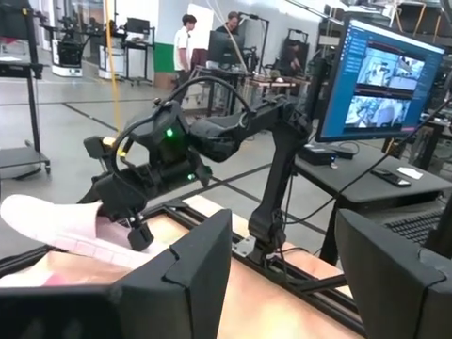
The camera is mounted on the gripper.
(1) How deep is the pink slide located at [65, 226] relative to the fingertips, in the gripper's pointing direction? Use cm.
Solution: 27.2 cm.
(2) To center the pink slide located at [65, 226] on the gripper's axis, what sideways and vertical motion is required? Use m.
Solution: 0.281 m left and 0.159 m down.
